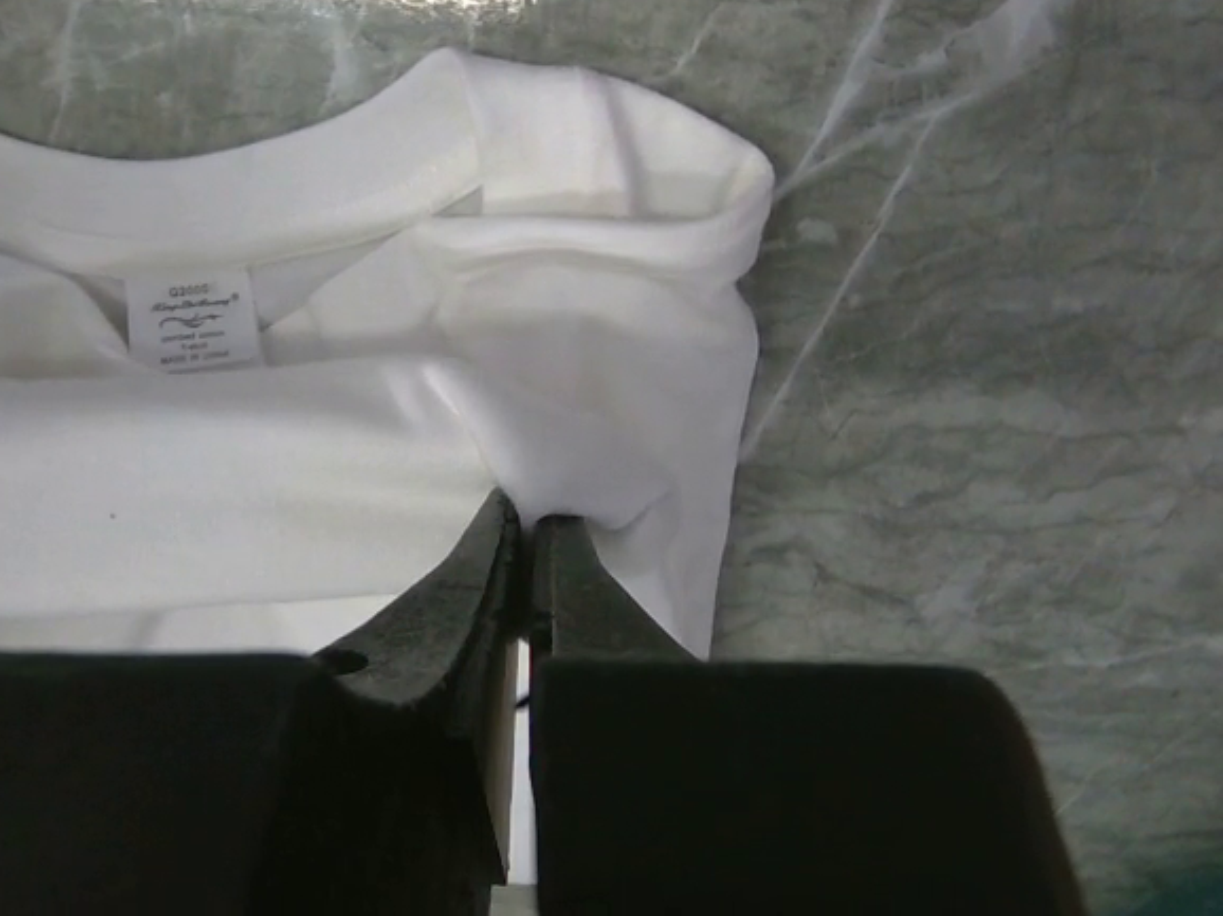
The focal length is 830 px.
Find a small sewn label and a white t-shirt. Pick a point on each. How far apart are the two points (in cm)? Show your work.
Small sewn label: pixel (191, 322), depth ≈ 20.5 cm
White t-shirt: pixel (496, 259), depth ≈ 18.3 cm
Offset in the image plane ≈ 7.8 cm
Depth offset = 20.5 − 18.3 = 2.2 cm
Straight-line distance = √(offset in the image plane² + depth offset²) = √(7.8² + 2.2²) = 8.1 cm
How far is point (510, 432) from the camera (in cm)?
13.8
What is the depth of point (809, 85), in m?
0.173
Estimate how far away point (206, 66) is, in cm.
18.6
